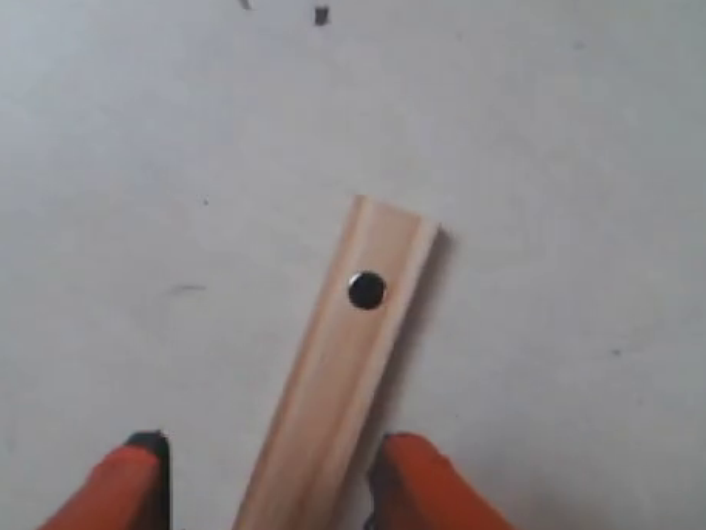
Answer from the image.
**Question:** Along the approach vector, what's the offset from the TCP to the stick located at (332, 396) in inches? Round it.
**Answer:** 1 inch

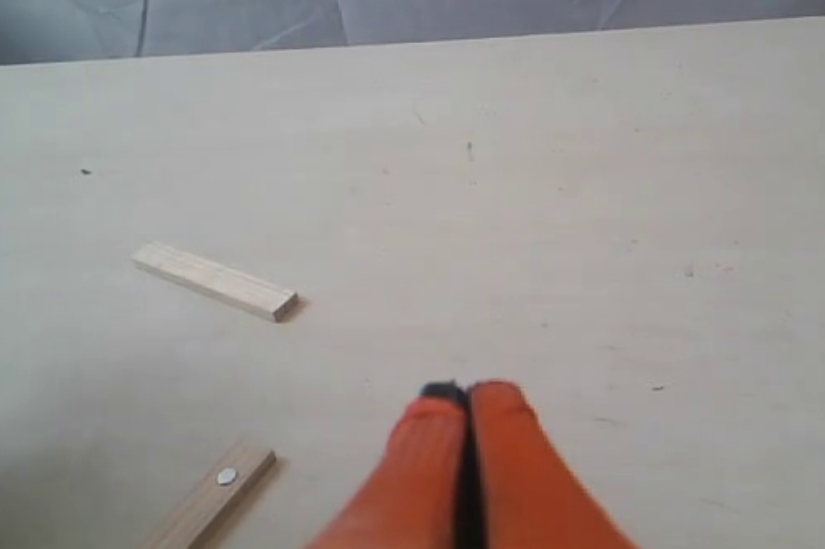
**Question:** Along the approach vector, what's the offset from the TCP to the holed stick located at (166, 546) in inches? Round it.
**Answer:** 6 inches

